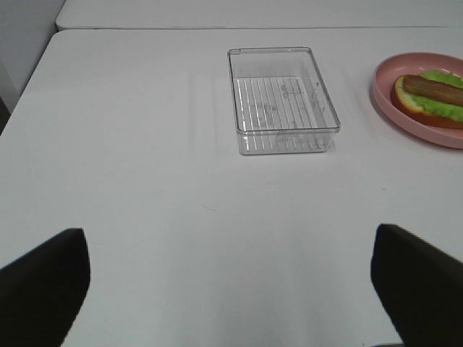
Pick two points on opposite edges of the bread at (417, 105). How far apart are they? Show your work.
Physical span ≈ 9.6 cm
Edges: (393, 86), (446, 127)
Span in the image = √((446 - 393)² + (127 - 86)²) = 67 px
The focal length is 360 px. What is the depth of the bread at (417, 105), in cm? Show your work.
Distance = focal length × physical span / span in the image = 360 × 9.6 / 67 = 51.6 cm
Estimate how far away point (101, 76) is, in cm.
58.8
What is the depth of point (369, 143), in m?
0.502
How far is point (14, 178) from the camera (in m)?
0.445
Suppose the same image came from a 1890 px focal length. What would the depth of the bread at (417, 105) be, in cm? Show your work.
Distance = focal length × physical span / span in the image = 1890 × 9.6 / 67 = 270.8 cm
